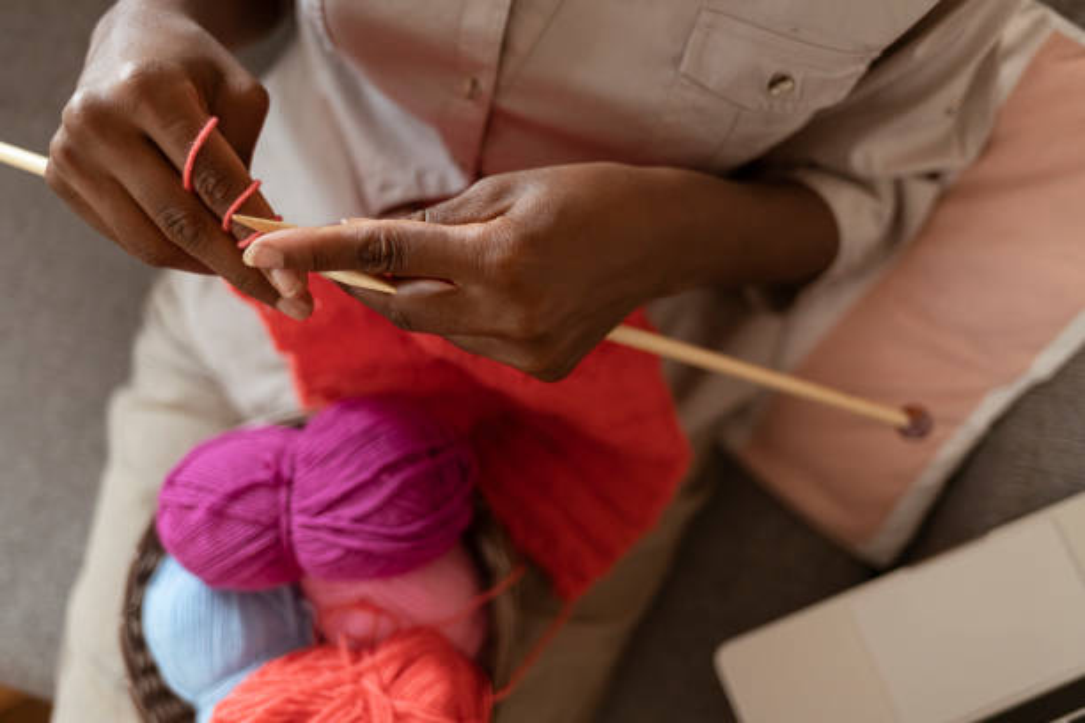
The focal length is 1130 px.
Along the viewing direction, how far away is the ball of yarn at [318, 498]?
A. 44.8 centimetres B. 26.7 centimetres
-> A
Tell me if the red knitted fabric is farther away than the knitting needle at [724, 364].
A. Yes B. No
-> A
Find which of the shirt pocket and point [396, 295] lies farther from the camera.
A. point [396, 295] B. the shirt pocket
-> B
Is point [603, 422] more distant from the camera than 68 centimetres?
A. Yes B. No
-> B
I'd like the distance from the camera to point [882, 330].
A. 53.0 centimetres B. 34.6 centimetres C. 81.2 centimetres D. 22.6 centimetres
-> A
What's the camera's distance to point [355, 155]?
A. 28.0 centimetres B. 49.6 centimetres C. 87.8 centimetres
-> B
